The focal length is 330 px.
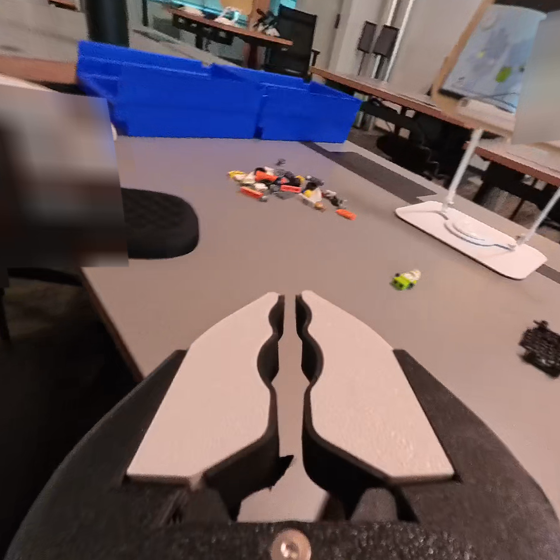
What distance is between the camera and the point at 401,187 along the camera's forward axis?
72.1cm

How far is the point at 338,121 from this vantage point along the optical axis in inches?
34.37

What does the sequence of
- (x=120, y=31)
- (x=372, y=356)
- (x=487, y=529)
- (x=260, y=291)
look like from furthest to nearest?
1. (x=120, y=31)
2. (x=260, y=291)
3. (x=372, y=356)
4. (x=487, y=529)

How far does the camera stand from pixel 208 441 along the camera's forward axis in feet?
0.219

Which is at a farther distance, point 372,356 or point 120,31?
point 120,31

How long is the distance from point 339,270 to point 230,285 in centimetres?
13.5

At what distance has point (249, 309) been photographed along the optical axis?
4.50 inches

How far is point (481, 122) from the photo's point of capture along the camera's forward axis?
0.504 metres

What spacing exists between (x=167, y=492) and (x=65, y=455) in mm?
295

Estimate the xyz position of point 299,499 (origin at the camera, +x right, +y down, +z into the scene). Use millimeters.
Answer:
(11, 125, 175)

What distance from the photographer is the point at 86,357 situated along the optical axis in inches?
14.05

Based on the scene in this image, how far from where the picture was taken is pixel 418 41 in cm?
471.7

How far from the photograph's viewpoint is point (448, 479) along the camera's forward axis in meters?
0.058

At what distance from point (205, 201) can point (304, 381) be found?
31.6 centimetres

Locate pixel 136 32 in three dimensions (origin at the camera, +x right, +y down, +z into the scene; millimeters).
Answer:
(-558, -950, 1449)

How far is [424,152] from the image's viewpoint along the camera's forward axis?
189.7 centimetres

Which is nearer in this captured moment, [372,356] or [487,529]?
[487,529]

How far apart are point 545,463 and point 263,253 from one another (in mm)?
316

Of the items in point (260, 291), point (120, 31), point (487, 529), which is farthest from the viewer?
point (120, 31)

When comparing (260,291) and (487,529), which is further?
(260,291)

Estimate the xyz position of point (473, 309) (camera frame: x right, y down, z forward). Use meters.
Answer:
(0.226, 0.037, 0.377)

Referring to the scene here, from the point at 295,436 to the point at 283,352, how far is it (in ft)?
0.241
